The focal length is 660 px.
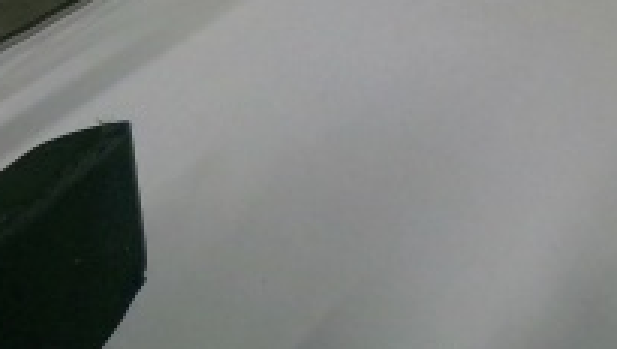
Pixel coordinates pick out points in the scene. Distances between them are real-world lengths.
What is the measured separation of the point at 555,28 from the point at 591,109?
0.032 m

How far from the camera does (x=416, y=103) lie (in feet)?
0.561

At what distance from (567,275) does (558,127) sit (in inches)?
1.67

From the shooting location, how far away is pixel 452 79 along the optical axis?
17.5cm

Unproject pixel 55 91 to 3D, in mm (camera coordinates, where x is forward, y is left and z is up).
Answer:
(176, 64, 22)

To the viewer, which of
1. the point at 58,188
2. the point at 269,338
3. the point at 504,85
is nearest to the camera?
the point at 58,188

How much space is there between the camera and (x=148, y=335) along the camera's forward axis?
140 millimetres

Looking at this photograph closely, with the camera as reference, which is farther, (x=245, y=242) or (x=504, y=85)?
(x=504, y=85)

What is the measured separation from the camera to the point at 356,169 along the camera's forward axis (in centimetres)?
16.0

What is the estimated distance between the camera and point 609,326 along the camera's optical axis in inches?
5.33

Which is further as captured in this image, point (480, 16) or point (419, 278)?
point (480, 16)

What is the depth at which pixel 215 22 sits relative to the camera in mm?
190

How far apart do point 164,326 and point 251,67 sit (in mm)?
72

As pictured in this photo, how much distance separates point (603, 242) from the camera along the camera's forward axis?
146 mm

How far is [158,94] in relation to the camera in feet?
0.574

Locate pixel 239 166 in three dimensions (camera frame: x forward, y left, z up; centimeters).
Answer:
(16.2, 1.6, 0.2)

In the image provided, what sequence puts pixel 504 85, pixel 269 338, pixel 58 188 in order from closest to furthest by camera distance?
pixel 58 188 < pixel 269 338 < pixel 504 85

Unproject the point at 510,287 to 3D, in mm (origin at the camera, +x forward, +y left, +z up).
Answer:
(142, -44, -25)

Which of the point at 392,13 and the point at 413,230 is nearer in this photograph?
the point at 413,230

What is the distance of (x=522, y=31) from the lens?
185 millimetres

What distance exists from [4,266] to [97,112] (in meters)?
0.110

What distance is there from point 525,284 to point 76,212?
99 mm
